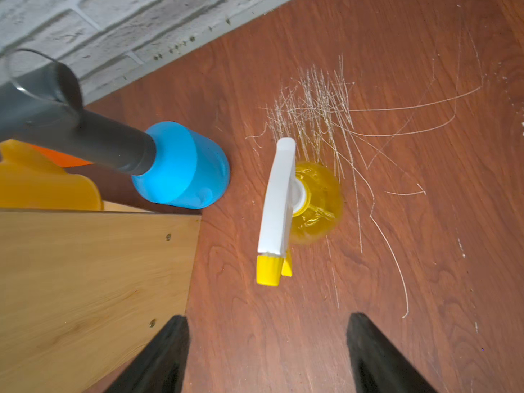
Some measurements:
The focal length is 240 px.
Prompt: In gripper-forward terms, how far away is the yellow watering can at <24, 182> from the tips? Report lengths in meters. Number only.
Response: 0.167

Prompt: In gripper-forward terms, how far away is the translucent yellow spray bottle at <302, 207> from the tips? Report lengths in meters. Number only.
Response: 0.104

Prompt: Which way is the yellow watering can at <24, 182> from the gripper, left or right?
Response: left

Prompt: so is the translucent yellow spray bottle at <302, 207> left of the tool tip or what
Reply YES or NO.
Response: NO

